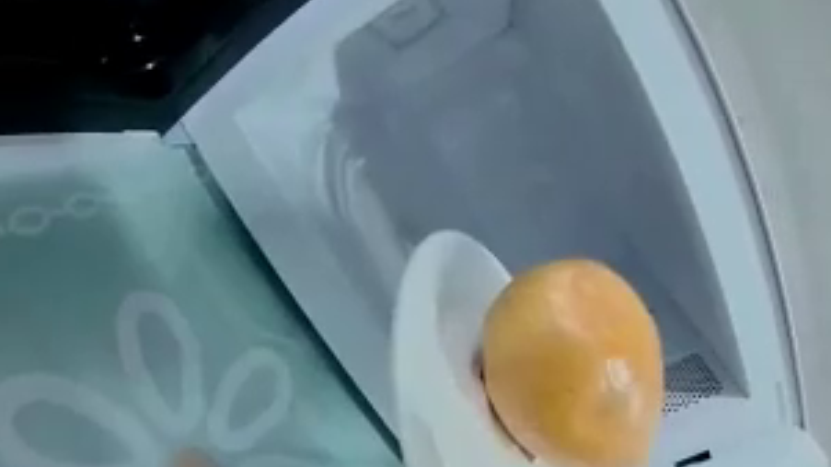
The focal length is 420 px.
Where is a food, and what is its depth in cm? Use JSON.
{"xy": [572, 344], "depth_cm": 10.7}
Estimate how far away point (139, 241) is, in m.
0.17
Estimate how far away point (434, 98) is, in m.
0.40
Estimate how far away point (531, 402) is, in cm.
11.4
